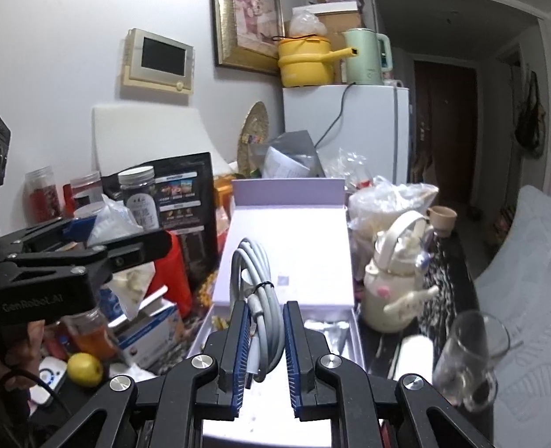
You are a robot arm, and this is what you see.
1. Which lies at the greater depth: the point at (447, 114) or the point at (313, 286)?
The point at (447, 114)
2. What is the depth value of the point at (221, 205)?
0.689 m
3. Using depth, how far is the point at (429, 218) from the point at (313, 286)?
0.517 m
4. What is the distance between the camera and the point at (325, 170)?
0.780 m
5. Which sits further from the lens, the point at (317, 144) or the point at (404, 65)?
The point at (404, 65)
